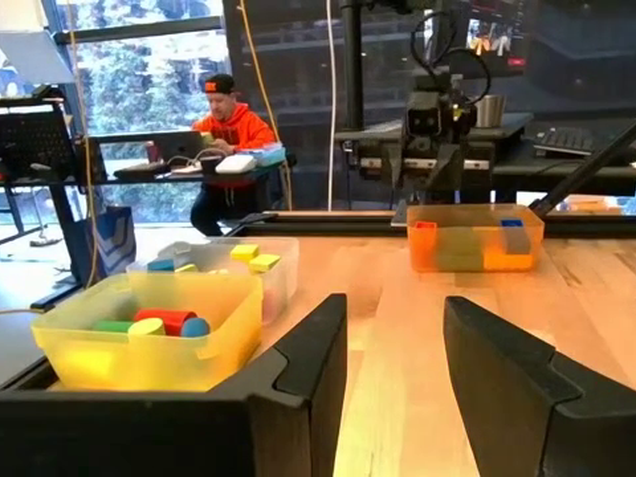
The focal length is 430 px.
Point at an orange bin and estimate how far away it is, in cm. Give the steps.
Position in the image: (482, 237)
Edges: (408, 237), (542, 237)
Size in pixels = 542 - 408 = 134 px
Actual size ~ 17.9 cm
Distance from the camera = focal length * actual size / size in pixels = 430 * 17.9 / 134 = 57.4 cm
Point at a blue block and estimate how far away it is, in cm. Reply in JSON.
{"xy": [162, 265], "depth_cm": 52.5}
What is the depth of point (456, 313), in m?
0.095
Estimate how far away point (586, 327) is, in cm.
44.5
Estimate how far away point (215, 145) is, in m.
2.472
